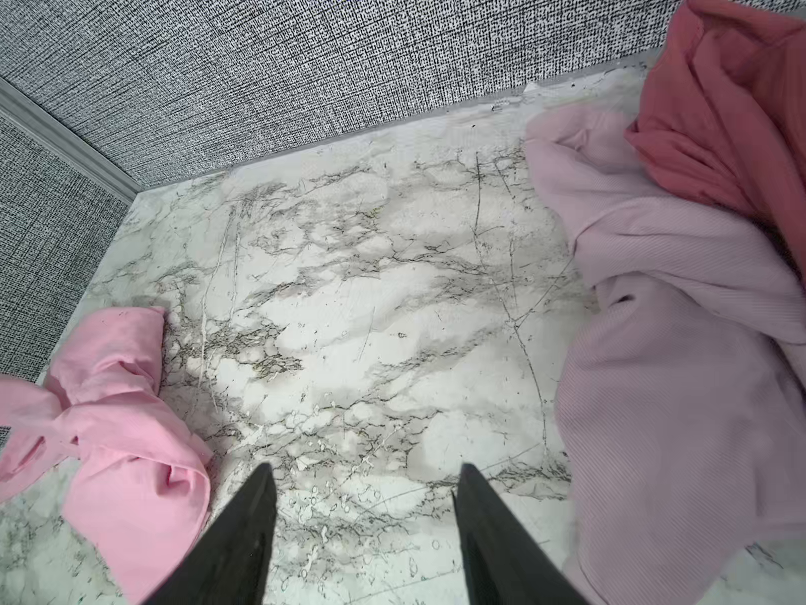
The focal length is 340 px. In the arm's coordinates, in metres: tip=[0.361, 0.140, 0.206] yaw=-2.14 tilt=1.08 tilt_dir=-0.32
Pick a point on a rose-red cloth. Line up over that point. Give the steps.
Rose-red cloth: at (760, 131)
Spot straight below the gripper: (476, 503)
Error right in the picture ~ 0.196 m
Error up in the picture ~ 0.160 m
Picture right, in the arm's axes = (cos(yaw), sin(yaw)) = (cos(-2.14), sin(-2.14)) = (-0.539, -0.842)
Picture up, in the arm's axes = (-sin(yaw), cos(yaw)) = (0.842, -0.539)
Move = error right * picture right + error up * picture up = 0.196 * (-0.539, -0.842) + 0.160 * (0.842, -0.539) = (0.029, -0.251) m
Goal = tip + move = (0.361, 0.140) + (0.029, -0.251) = (0.390, -0.111) m
Distance to move = sqrt(0.029**2 + (-0.251)**2) = 0.253 m
Lined up before moving (within 0.02 m)? 0.253 >= 0.02, so no
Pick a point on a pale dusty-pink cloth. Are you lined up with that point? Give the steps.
Pale dusty-pink cloth: at (682, 367)
Spot straight below the gripper: (476, 503)
Error right in the picture ~ 0.131 m
Error up in the picture ~ 0.057 m
Picture right, in the arm's axes = (cos(yaw), sin(yaw)) = (cos(-2.14), sin(-2.14)) = (-0.539, -0.842)
Picture up, in the arm's axes = (-sin(yaw), cos(yaw)) = (0.842, -0.539)
Move = error right * picture right + error up * picture up = 0.131 * (-0.539, -0.842) + 0.057 * (0.842, -0.539) = (-0.023, -0.141) m
Goal = tip + move = (0.361, 0.140) + (-0.023, -0.141) = (0.338, -0.001) m
Distance to move = sqrt((-0.023)**2 + (-0.141)**2) = 0.143 m
Lined up (within 0.02 m)? 0.143 >= 0.02, so no
